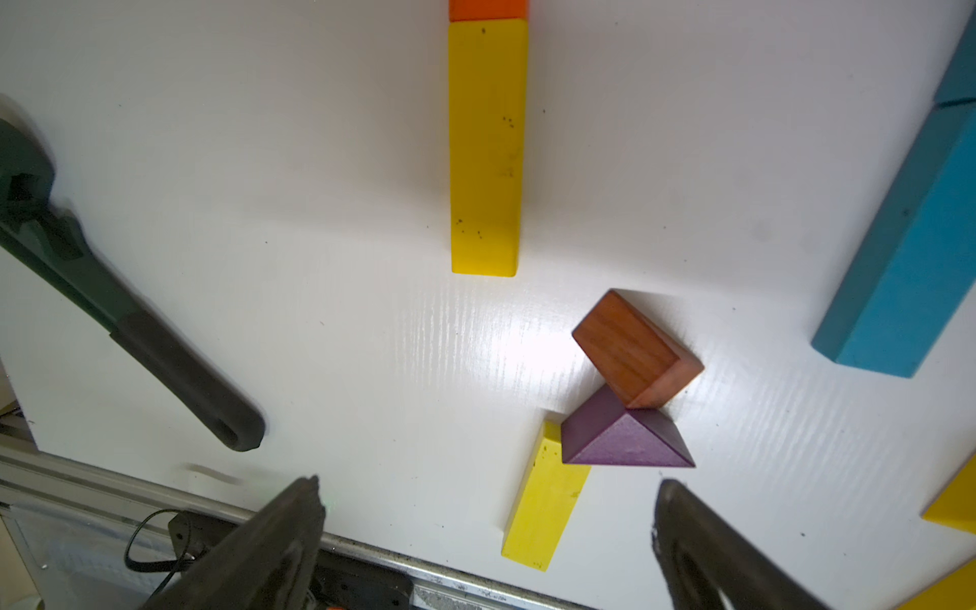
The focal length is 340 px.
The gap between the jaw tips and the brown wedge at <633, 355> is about 3.4 inches.
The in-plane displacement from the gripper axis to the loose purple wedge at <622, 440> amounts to 2.4 inches to the right and 1.2 inches down.
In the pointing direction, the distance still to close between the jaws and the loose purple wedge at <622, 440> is 1.9 inches.
